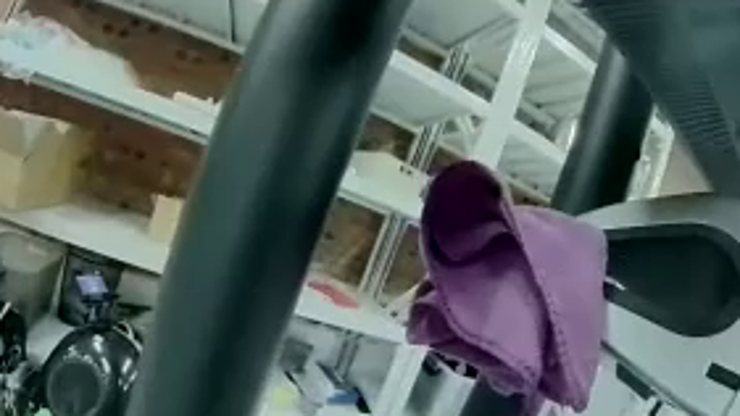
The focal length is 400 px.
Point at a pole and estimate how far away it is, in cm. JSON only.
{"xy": [301, 88], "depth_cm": 12.1}
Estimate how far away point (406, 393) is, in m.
1.408
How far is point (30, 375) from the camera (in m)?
0.884
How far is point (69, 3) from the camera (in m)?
1.267
